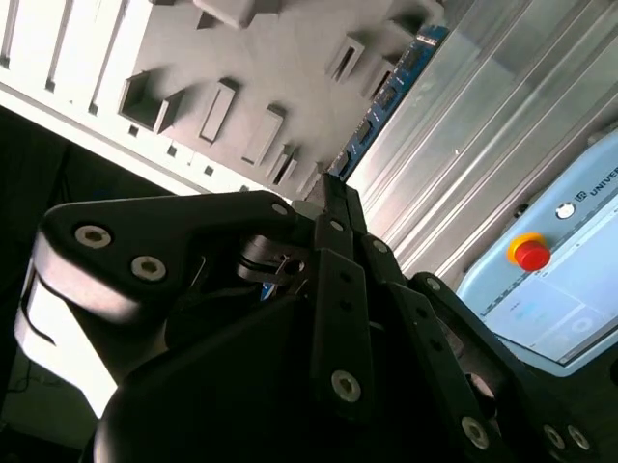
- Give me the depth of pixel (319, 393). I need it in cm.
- The camera is 6.4 centimetres from pixel (319, 393).
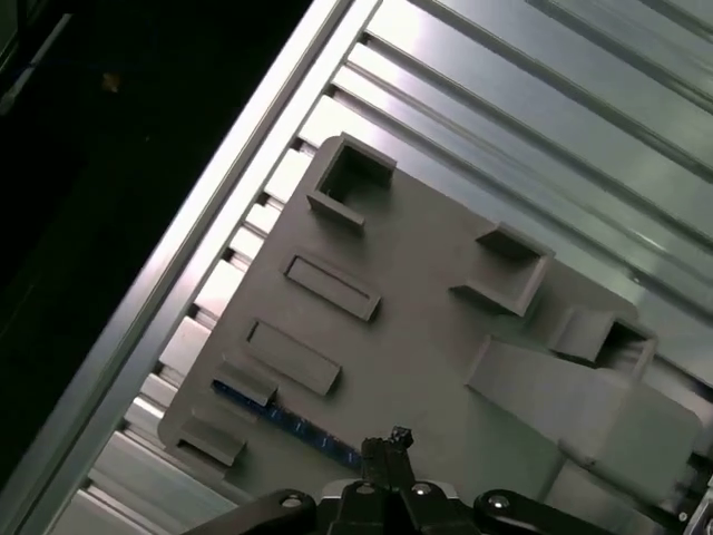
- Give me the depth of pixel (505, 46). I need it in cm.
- The camera is 27.4 centimetres from pixel (505, 46).
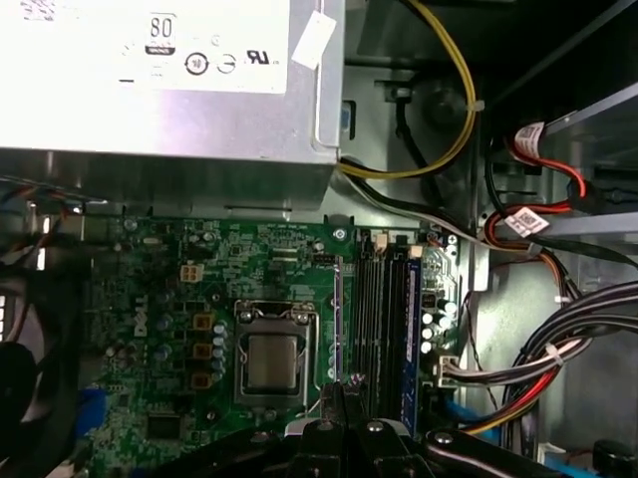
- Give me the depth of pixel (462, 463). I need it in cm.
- The camera is 9.0 centimetres from pixel (462, 463).
